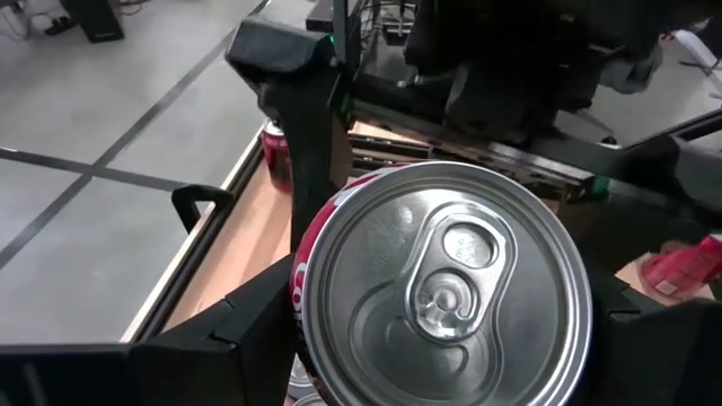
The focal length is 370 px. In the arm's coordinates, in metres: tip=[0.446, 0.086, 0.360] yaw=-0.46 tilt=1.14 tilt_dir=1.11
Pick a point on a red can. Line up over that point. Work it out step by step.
Red can: pixel (445, 287)
Spot straight below the gripper: (397, 269)
Error right in the picture: about 0.007 m
Error up in the picture: about -0.022 m
Picture right, in the arm's axes = (cos(yaw), sin(yaw)) = (cos(-0.46), sin(-0.46)) = (0.896, -0.444)
Picture up, in the arm's axes = (-sin(yaw), cos(yaw)) = (0.444, 0.896)
Move = error right * picture right + error up * picture up = 0.007 * (0.896, -0.444) + (-0.022) * (0.444, 0.896) = (-0.003, -0.023) m
New position = tip + move = (0.446, 0.086) + (-0.003, -0.023) = (0.443, 0.063) m
Length of the move = sqrt((-0.003)^2 + (-0.023)^2) = 0.023 m
Lined up already (within 0.02 m)? 0.023 >= 0.02, so no
